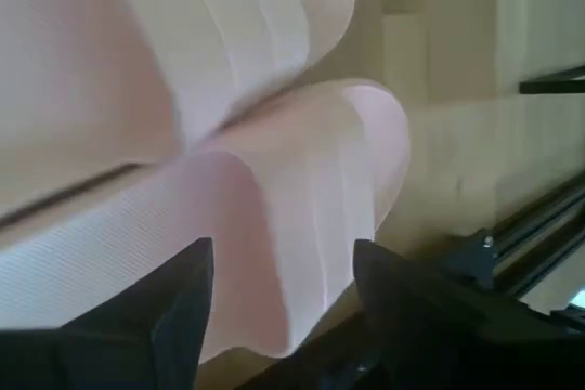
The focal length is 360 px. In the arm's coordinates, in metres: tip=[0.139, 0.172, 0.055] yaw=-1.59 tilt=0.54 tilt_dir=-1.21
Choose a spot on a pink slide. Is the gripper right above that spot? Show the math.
Pink slide: pixel (284, 187)
Spot straight below the gripper: (260, 237)
Offset right in the image ≈ 0.008 m
Offset up in the image ≈ 0.017 m
Image right, in the arm's axes = (cos(yaw), sin(yaw)) = (cos(-1.59), sin(-1.59)) = (-0.019, -1.000)
Image up, in the arm's axes = (-sin(yaw), cos(yaw)) = (1.000, -0.019)
Move = offset right × image right + offset up × image up = 0.008 × (-0.019, -1.000) + 0.017 × (1.000, -0.019) = (0.017, -0.008) m
Target = tip + move = (0.139, 0.172) + (0.017, -0.008) = (0.156, 0.164) m
Length of the move = √(0.017² + (-0.008)²) = 0.019 m
Lined up (within 0.02 m)? 0.019 < 0.02, so yes
